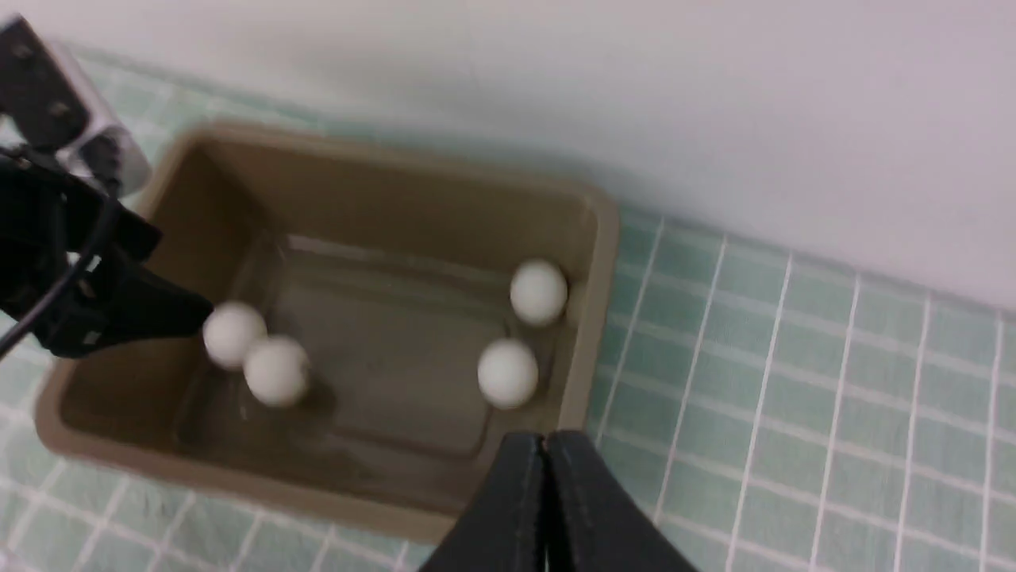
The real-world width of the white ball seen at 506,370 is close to 0.040 m.
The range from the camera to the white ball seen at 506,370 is 0.464 m.
